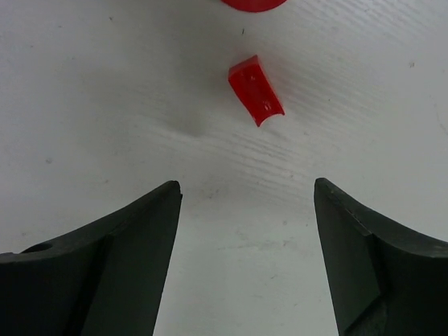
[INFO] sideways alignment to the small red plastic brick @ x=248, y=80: Right: 0.1cm.
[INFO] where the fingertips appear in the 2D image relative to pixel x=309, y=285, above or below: Above.
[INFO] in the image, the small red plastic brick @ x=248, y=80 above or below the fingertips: Above.
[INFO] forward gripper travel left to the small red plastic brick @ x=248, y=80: 4.0cm.
